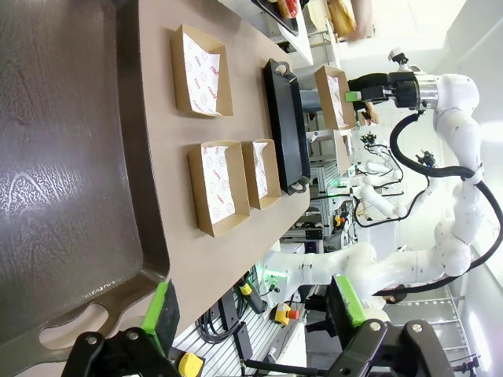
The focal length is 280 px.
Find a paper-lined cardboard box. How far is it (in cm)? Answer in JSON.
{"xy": [271, 192], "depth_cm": 71.1}
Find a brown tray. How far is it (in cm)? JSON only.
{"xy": [82, 243], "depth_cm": 25.0}
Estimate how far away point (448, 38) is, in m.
2.822
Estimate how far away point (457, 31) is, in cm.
249.6
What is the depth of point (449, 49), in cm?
287.4
